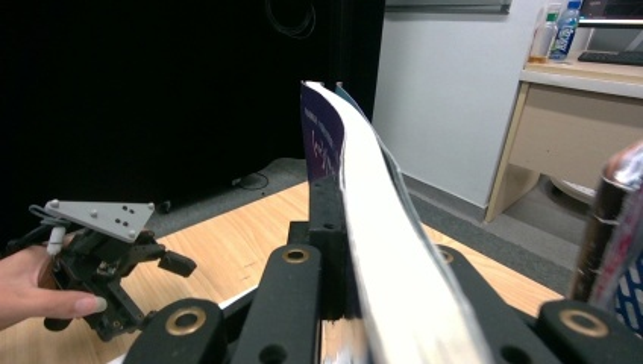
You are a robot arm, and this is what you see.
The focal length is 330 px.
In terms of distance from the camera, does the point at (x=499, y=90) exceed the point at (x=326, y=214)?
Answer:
Yes
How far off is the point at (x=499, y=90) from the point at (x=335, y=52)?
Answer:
0.73 m
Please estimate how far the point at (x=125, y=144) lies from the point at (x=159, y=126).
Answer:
0.15 m
